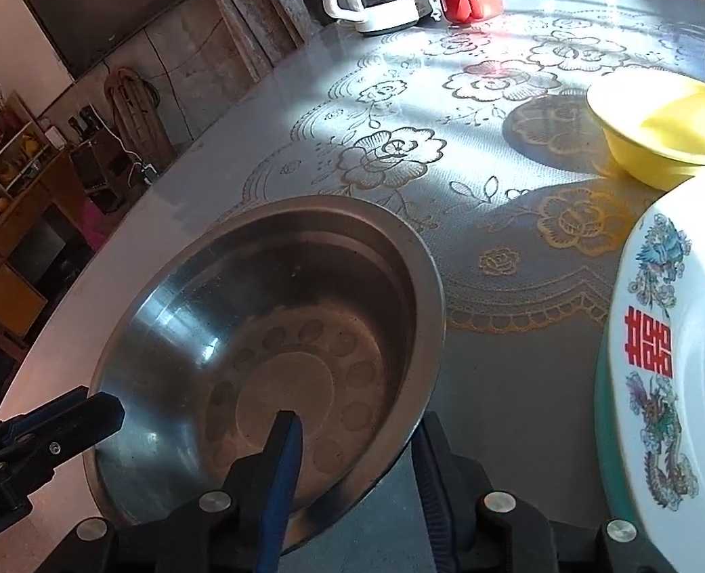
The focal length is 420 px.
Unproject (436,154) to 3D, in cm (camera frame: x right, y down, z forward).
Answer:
(6.1, -9.7, 29.1)

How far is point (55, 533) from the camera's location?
0.188 meters

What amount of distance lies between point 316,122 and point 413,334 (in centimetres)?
34.1

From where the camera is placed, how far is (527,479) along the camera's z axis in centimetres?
13.3

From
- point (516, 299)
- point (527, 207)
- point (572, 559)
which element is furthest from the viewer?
point (527, 207)

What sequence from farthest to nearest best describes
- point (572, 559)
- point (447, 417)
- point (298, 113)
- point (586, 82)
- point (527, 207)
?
point (298, 113), point (586, 82), point (527, 207), point (447, 417), point (572, 559)

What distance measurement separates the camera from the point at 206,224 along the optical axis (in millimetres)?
351

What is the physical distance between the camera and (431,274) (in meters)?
0.143

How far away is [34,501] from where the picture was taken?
21.3cm

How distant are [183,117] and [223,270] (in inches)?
68.63

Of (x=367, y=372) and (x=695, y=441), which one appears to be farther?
(x=367, y=372)

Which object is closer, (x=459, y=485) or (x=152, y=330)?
(x=459, y=485)

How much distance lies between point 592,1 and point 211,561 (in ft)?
2.493

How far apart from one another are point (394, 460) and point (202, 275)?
14.6cm

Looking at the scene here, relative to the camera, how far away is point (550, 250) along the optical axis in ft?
0.650

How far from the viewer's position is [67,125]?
1987 millimetres

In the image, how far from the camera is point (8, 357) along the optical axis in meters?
1.956

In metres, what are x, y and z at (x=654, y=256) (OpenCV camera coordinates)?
(0.105, -0.012, 0.117)

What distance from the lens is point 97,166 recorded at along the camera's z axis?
76.18 inches

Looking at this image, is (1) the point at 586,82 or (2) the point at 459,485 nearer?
(2) the point at 459,485

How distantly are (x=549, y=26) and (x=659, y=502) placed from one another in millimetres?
548

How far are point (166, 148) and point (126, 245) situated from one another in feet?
5.286

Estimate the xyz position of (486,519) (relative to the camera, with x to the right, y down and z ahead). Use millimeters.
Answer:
(27, 47, 72)
